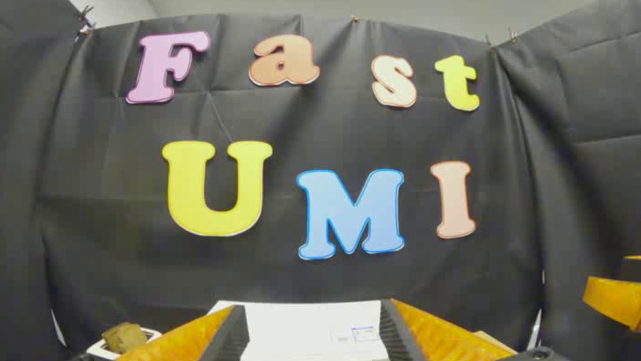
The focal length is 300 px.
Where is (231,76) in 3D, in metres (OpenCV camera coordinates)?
(-0.326, -0.436, 0.979)

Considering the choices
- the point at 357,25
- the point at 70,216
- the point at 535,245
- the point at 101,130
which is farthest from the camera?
the point at 357,25

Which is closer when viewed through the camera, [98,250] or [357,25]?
[98,250]

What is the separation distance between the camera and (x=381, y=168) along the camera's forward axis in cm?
99.0

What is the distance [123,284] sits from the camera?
0.702 meters

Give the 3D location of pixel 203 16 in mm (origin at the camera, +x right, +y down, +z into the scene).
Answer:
(-517, -826, 1033)

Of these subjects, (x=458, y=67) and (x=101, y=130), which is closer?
(x=101, y=130)

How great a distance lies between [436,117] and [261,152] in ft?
2.313

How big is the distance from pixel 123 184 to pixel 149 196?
0.105 metres

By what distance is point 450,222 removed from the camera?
98.3cm

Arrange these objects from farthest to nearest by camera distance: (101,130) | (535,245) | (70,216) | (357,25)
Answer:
(357,25)
(535,245)
(101,130)
(70,216)

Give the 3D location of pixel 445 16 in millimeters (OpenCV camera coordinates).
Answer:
(1158, -1680, 2091)

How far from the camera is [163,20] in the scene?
3.195 feet

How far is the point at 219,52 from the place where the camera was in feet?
3.274

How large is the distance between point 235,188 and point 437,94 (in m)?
0.914

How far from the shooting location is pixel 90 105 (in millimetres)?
792

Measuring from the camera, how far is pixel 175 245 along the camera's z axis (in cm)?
78.3

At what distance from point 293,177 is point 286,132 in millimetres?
176

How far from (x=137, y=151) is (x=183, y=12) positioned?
7.550 feet

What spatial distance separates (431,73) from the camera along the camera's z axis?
1.147 meters

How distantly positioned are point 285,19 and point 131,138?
0.867m

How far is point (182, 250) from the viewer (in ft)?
2.578

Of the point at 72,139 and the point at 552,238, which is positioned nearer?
the point at 72,139
